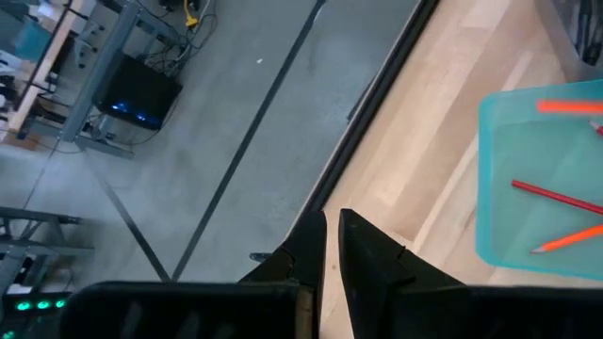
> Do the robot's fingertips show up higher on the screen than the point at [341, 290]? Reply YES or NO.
YES.
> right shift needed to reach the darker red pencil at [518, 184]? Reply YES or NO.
YES
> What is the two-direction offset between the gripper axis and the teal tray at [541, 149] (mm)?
Aligning the claw with the teal tray at [541, 149] in the tool frame takes 268 millimeters to the right and 40 millimeters down.
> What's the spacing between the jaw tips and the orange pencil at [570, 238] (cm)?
34.4 centimeters.
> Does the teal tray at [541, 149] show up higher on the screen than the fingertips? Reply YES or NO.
YES.
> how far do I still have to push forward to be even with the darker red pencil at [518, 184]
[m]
0.235 meters more.
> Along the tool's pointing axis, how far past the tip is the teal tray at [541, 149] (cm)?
That'd be 24.9 centimeters.
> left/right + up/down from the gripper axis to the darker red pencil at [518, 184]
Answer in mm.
You'd move 242 millimeters to the right and 79 millimeters down.
